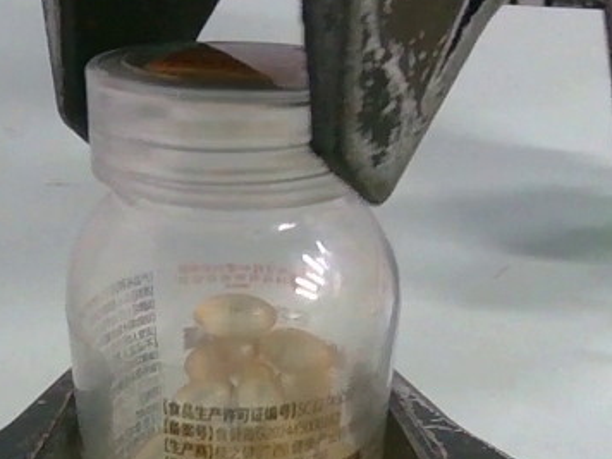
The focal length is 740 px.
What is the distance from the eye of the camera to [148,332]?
3.91 inches

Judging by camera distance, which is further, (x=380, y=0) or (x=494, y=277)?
(x=494, y=277)

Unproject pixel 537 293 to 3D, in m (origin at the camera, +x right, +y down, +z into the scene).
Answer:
(0.143, 0.040, 0.470)

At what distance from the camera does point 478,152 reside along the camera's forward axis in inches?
21.47

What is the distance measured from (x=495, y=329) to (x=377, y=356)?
0.36 meters

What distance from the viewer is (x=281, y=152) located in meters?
0.10

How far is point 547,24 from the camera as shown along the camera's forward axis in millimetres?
635

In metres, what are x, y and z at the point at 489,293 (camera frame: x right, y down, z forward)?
(0.113, 0.041, 0.470)

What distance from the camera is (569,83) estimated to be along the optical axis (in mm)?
590

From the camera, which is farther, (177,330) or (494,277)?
(494,277)

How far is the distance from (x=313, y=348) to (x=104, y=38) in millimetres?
56

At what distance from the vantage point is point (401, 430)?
0.369 ft

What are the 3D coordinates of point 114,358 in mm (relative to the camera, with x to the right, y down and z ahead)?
(-27, 18, 102)

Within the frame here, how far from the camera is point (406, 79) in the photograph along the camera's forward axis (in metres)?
0.09

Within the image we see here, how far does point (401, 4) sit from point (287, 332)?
43 mm

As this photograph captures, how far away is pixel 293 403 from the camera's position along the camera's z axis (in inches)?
3.89

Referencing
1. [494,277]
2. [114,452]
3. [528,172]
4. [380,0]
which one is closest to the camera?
[380,0]

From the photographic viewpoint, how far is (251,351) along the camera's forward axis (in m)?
0.10

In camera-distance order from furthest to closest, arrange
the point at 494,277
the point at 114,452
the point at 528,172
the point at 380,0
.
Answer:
the point at 528,172
the point at 494,277
the point at 114,452
the point at 380,0

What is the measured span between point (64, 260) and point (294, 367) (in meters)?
0.42

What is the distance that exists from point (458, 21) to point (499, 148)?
1.551ft

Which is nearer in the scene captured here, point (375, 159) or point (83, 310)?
point (375, 159)

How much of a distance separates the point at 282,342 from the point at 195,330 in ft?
0.04
